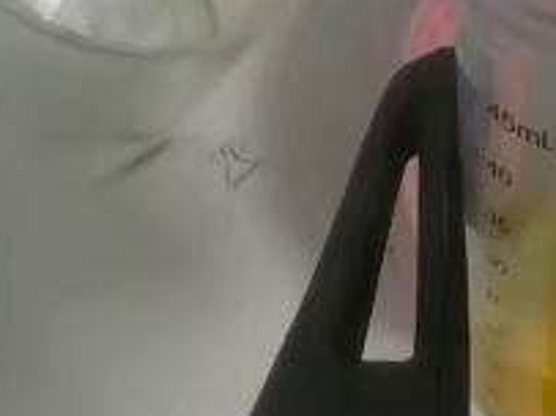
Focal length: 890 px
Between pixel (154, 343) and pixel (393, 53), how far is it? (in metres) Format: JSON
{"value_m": 0.12}
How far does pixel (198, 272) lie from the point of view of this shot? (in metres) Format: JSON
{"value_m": 0.28}
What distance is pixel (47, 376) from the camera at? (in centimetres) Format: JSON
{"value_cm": 27}
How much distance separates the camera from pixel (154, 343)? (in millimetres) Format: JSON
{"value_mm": 275}
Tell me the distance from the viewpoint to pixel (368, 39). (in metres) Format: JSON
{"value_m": 0.31}
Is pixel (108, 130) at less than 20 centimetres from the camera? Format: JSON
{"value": false}
